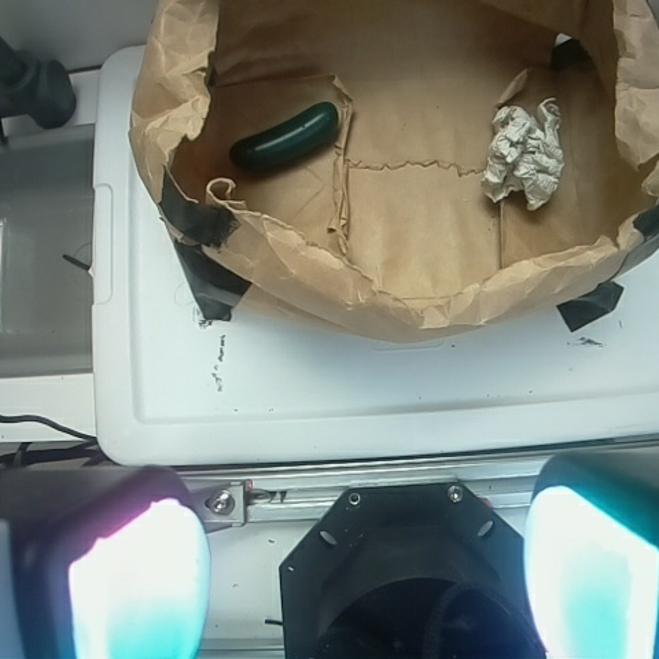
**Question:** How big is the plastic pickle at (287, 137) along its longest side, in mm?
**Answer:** Approx. 73 millimetres.

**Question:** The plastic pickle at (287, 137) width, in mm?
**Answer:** Approx. 26 millimetres.

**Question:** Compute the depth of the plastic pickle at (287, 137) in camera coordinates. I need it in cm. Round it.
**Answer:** Approx. 28 centimetres.

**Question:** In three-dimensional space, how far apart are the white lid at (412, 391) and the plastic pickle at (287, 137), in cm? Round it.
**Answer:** Approx. 18 centimetres.

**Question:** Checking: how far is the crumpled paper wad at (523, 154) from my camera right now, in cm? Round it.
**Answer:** Approx. 26 centimetres.

